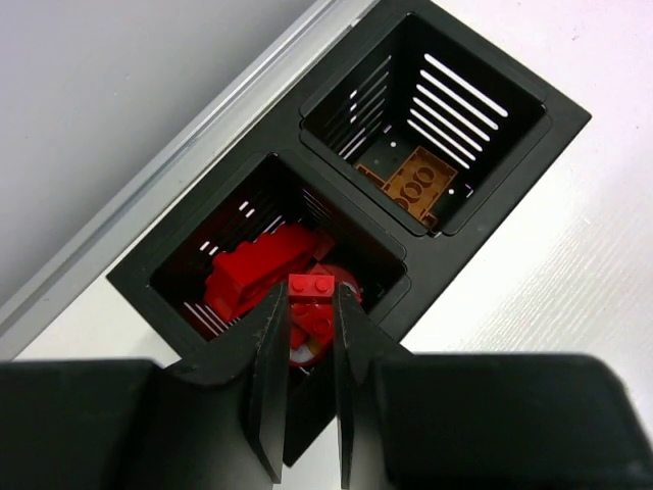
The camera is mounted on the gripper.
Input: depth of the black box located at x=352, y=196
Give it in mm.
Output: Its depth is about 166 mm.
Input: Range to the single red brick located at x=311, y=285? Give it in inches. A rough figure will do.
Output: 5 in, roughly.
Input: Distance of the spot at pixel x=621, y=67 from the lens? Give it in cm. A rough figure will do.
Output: It's about 31 cm away.
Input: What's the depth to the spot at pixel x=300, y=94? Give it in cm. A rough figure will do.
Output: The depth is 18 cm.
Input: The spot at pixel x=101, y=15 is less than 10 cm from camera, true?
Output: no
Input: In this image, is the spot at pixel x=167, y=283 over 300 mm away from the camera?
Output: no
